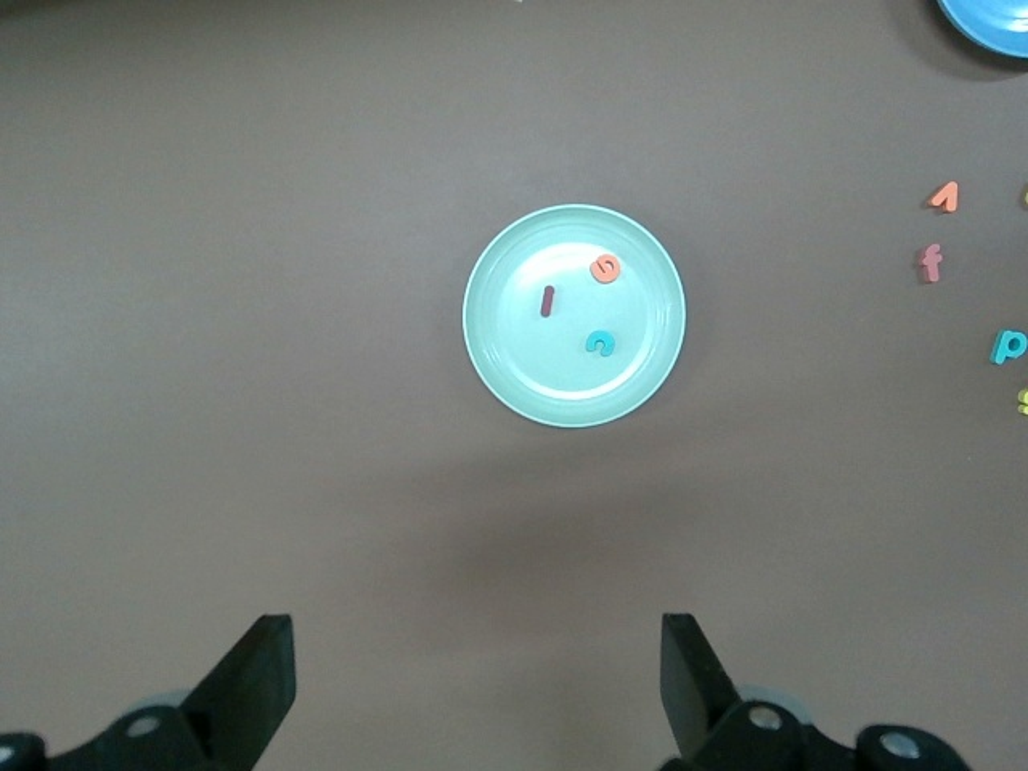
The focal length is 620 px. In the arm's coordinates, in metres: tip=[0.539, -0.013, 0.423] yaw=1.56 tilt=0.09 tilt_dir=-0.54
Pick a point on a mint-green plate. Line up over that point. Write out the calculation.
Mint-green plate: at (537, 360)
Where the gripper would land: (528, 385)
Offset right in the picture ≈ 0.009 m
Offset up in the picture ≈ 0.023 m
Picture right, in the arm's axes = (cos(yaw), sin(yaw)) = (cos(1.56), sin(1.56)) = (0.011, 1.000)
Picture up, in the arm's axes = (-sin(yaw), cos(yaw)) = (-1.000, 0.011)
Move = offset right · picture right + offset up · picture up = 0.009 · (0.011, 1.000) + 0.023 · (-1.000, 0.011) = (-0.023, 0.009) m
Goal = tip + move = (0.539, -0.013) + (-0.023, 0.009) = (0.516, -0.004) m
Distance to move = √((-0.023)² + 0.009²) = 0.025 m
Lined up already (within 0.02 m)? 0.025 ≥ 0.02, so no
